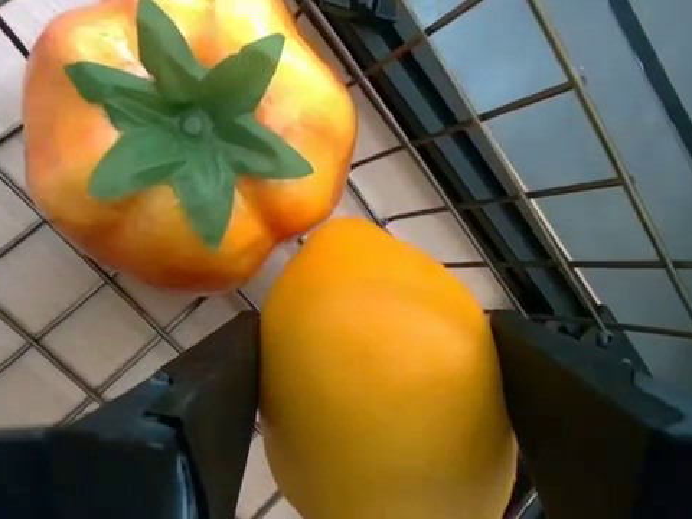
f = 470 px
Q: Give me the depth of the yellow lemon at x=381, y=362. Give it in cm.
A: ~8.9 centimeters.
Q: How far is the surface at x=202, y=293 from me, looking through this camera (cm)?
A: ~10.8 centimeters.
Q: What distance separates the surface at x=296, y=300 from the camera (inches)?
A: ~3.8 inches.
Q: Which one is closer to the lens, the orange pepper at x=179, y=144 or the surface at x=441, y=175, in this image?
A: The orange pepper at x=179, y=144.
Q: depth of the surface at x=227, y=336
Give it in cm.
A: ~9.0 centimeters.
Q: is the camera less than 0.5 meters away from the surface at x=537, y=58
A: Yes.
